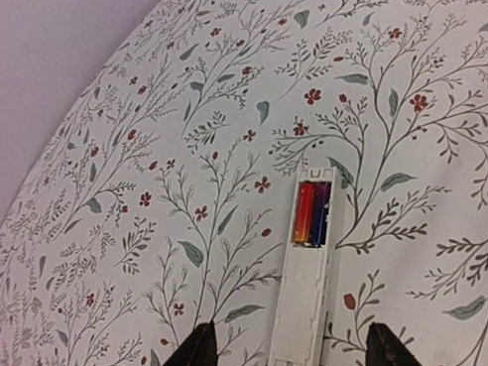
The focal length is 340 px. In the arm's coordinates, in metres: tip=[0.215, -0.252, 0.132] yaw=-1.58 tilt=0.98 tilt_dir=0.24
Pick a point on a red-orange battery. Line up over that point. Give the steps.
Red-orange battery: at (307, 189)
Going straight down, the gripper lands at: (361, 334)
Gap right in the image ~ -0.028 m
Gap up in the image ~ 0.100 m
Image right, in the arm's axes = (cos(yaw), sin(yaw)) = (cos(-1.58), sin(-1.58)) = (-0.009, -1.000)
Image up, in the arm's axes = (-sin(yaw), cos(yaw)) = (1.000, -0.009)
Move = gap right * image right + gap up * image up = -0.028 * (-0.009, -1.000) + 0.100 * (1.000, -0.009) = (0.100, 0.027) m
Target = tip + move = (0.215, -0.252) + (0.100, 0.027) = (0.315, -0.225) m
Distance to move = sqrt(0.100**2 + 0.027**2) = 0.104 m
Lined up to begin with (within 0.02 m)? 0.104 >= 0.02, so no
